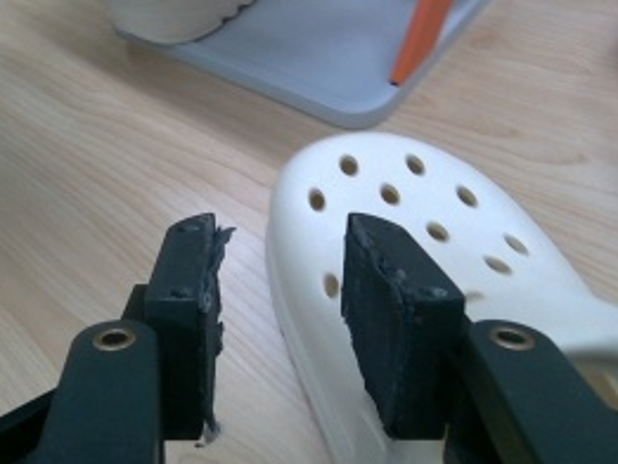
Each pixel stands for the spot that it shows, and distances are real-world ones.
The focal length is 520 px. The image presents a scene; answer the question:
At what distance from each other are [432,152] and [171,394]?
0.151m

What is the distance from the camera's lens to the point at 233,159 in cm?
29.2

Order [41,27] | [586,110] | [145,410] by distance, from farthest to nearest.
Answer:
1. [41,27]
2. [586,110]
3. [145,410]

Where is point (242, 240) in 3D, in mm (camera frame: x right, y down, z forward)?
(-34, 4, 261)

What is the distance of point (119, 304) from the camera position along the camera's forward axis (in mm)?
248

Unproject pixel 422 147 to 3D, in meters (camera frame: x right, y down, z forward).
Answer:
(0.042, -0.032, 0.202)

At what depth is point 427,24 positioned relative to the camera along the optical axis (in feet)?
0.918

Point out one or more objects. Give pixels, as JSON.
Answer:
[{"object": "cream clog", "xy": [415, 218]}]

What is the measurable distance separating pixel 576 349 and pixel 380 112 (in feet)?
0.660

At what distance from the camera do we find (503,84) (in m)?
0.300

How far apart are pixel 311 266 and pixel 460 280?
47 mm

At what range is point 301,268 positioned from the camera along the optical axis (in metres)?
0.177

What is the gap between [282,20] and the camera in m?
0.343

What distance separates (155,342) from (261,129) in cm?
24.7

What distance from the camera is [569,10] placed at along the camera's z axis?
1.073ft

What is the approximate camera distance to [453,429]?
0.255 ft

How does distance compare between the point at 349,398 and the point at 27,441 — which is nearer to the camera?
the point at 27,441

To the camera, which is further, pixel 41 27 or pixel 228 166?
pixel 41 27
